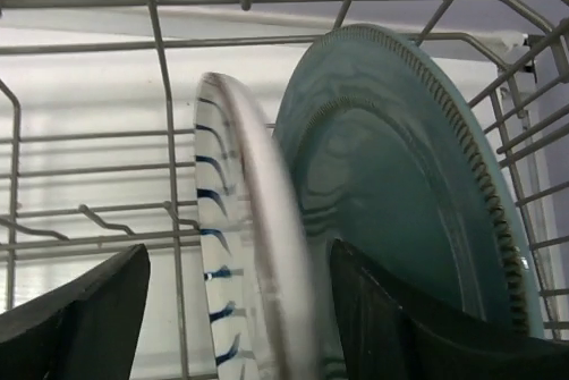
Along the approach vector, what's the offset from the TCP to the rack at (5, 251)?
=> 94 mm
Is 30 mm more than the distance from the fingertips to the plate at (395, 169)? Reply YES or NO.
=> NO
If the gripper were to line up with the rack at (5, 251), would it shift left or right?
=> Left
